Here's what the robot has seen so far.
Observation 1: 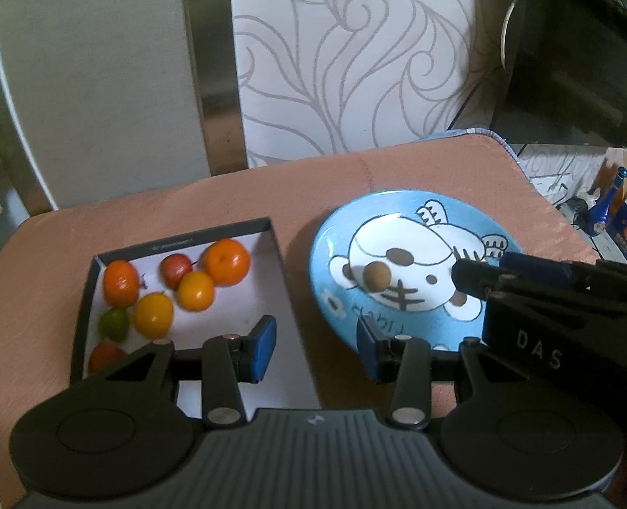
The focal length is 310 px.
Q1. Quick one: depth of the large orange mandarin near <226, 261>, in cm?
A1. It's about 24.8 cm away.

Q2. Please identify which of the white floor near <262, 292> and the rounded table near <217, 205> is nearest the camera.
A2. It looks like the white floor is nearer.

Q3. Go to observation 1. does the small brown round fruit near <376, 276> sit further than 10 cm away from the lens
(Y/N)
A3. Y.

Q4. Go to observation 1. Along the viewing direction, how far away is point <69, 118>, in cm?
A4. That's 29.9 cm.

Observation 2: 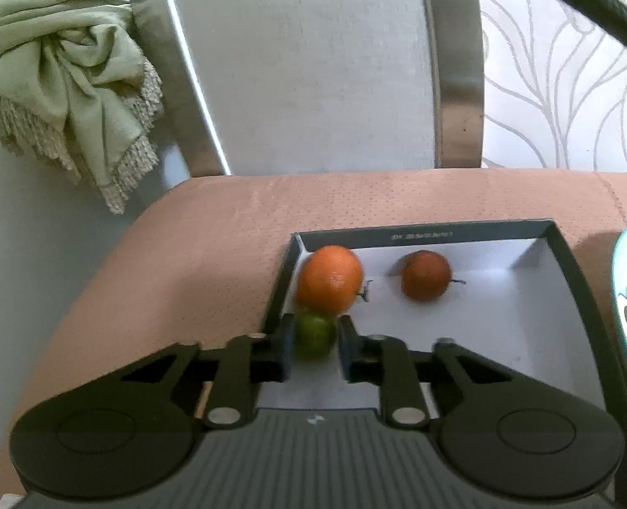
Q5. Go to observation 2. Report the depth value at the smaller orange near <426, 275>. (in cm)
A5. Looks like 17.0 cm.

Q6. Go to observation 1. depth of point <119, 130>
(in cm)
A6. That's 34.5 cm.

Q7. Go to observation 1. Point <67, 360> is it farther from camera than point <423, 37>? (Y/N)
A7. N.

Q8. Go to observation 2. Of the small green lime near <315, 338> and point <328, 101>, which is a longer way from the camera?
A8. Point <328, 101> is further away.

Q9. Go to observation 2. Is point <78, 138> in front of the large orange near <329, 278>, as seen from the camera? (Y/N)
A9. N.

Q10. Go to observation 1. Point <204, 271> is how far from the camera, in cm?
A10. The camera is 25.4 cm from point <204, 271>.

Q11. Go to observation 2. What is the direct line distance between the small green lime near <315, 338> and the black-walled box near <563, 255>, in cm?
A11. My estimate is 15.7 cm.

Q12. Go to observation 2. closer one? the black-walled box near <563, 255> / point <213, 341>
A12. The black-walled box near <563, 255>, it seems.

